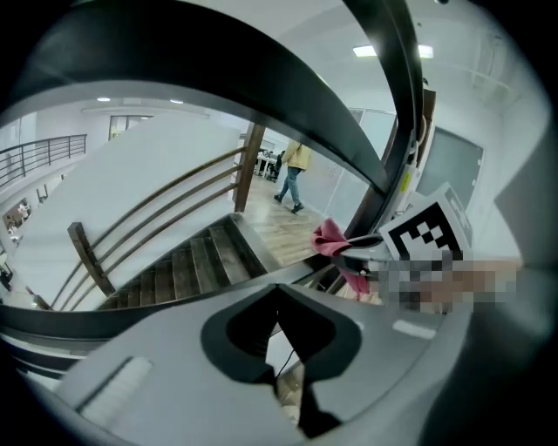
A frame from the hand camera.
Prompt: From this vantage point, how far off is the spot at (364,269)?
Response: 0.145 metres

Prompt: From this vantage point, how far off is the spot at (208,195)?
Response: 1.239 metres

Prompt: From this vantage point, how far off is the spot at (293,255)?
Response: 1.096 metres

